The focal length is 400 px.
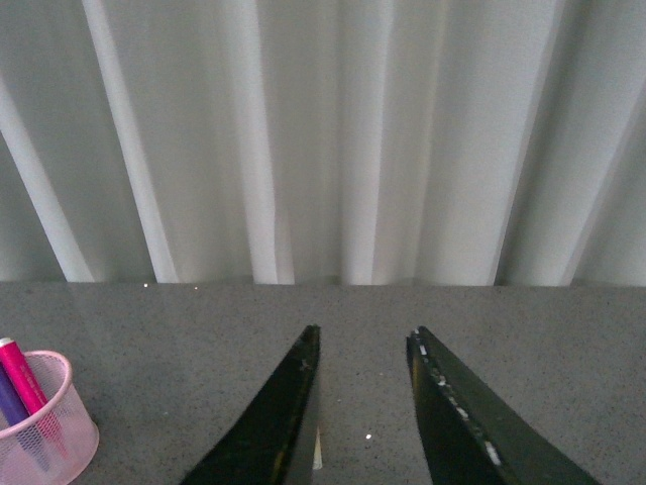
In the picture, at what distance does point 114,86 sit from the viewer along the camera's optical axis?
46.3 cm

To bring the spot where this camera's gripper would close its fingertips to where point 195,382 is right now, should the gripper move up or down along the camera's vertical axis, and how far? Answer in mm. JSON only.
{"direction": "down", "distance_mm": 131}

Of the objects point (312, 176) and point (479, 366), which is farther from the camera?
point (312, 176)

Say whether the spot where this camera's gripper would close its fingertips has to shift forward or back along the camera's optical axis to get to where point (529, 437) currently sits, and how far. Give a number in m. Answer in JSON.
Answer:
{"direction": "back", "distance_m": 0.037}

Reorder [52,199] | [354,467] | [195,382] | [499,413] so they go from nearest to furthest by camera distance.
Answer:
1. [499,413]
2. [354,467]
3. [195,382]
4. [52,199]

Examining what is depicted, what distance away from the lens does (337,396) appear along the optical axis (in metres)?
0.44

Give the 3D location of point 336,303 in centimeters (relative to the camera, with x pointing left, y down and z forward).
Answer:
(-1.9, 8.1, 57.9)

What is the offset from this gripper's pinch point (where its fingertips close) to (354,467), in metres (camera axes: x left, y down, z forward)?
(-0.021, 0.182, 0.271)

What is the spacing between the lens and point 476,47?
0.46m

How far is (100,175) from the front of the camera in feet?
1.92

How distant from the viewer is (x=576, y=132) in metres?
0.51

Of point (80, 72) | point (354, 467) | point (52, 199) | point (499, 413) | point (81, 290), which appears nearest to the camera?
point (499, 413)

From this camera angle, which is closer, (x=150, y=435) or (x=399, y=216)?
(x=150, y=435)

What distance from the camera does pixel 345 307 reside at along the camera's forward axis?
0.57m

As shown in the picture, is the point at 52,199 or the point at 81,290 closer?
the point at 52,199

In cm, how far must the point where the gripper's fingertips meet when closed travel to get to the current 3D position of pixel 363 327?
44.6

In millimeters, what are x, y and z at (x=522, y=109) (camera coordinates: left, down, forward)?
(-236, -163, 472)

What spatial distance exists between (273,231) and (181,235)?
0.479ft

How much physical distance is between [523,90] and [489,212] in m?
0.16

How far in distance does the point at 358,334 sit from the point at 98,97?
0.47m

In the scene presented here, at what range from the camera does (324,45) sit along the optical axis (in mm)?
477

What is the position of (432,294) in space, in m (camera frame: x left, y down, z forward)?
(-0.161, 0.070, 0.595)

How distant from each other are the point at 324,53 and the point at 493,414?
490 millimetres

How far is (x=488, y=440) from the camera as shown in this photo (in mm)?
62

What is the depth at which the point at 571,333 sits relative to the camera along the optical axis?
20.39 inches

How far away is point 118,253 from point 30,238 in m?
0.13

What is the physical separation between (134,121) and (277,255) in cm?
25.3
